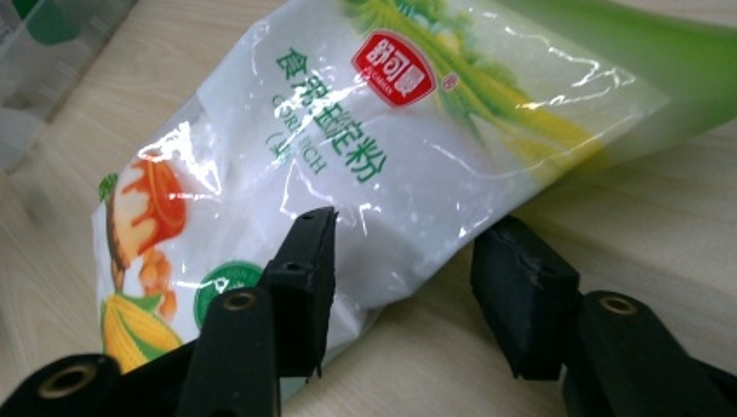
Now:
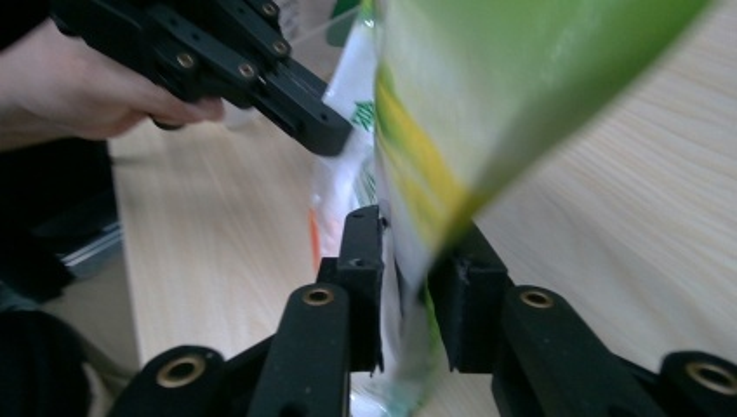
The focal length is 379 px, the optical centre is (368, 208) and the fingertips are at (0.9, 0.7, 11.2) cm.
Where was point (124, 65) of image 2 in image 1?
out of view
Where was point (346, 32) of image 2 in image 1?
[58, 20]
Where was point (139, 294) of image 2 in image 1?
out of view
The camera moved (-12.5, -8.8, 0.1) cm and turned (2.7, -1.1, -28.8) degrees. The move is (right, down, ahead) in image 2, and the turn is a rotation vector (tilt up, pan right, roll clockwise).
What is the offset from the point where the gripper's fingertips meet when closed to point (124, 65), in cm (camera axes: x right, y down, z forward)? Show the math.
Same point in image 1: out of view, so can't triangulate
Depth by eye ≈ 15.9 cm
Right of the camera = (x - centre x) * depth / focal length = (124 - 368) * 15.9 / 379 = -10.2 cm
Down from the camera = (y - centre y) * depth / focal length = (65 - 208) * 15.9 / 379 = -6.0 cm
Offset = (right, down, depth) - fingertips = (-10.2, -6.0, 15.9) - (0.9, 0.7, 11.2) = (-11.1, -6.7, 4.7) cm
Between the fingers? no
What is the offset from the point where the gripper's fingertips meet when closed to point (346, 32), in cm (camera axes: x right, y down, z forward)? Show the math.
Same point in image 1: (58, 20)
Lens distortion: small
Corrected for the turn = (58, 20) rotated by (-2.7, 1.1, 28.8) degrees = (197, -75)
Shift in x = 197 - 346 = -149 px
Pixels from centre = 197 - 368 = -171 px
Depth = (focal length * move right - pixels from centre * move ahead) / shift = (379 * (-12.5) - (-171) * 0.1) / (-149) = (-4737.5 - (-17.1)) / (-149) = -4720.4 / (-149) = 31.7 cm
Right of the camera = (x - centre x) * depth / focal length = (346 - 368) * 31.7 / 379 = -1.8 cm
Down from the camera = (y - centre y) * depth / focal length = (32 - 208) * 31.7 / 379 = -14.7 cm
Offset = (right, down, depth) - fingertips = (-1.8, -14.7, 31.7) - (0.9, 0.7, 11.2) = (-2.7, -15.4, 20.5) cm
Between the fingers? no
